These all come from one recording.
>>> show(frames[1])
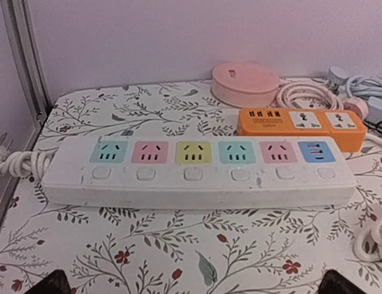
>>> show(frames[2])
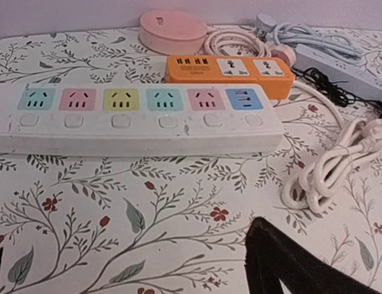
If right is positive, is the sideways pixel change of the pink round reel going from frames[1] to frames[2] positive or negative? Negative
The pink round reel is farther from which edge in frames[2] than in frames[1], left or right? Right
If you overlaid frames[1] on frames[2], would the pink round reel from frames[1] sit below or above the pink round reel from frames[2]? Below
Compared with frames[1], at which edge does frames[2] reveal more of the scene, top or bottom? Bottom
